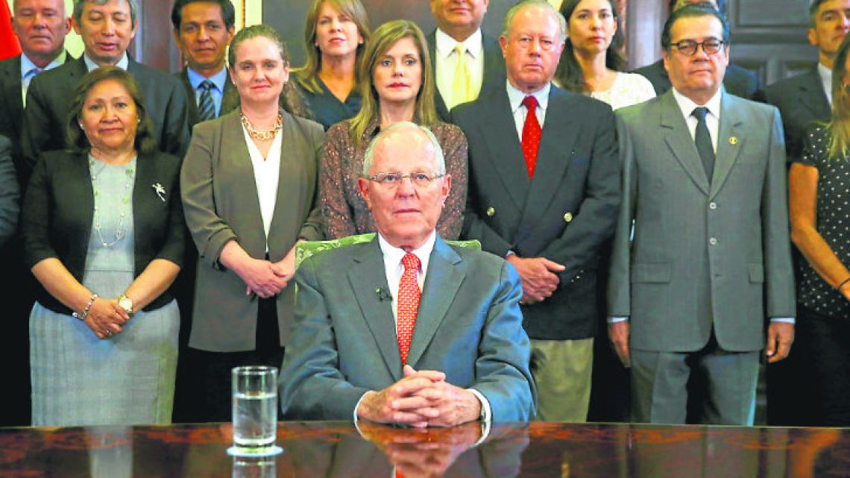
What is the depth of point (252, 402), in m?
2.016
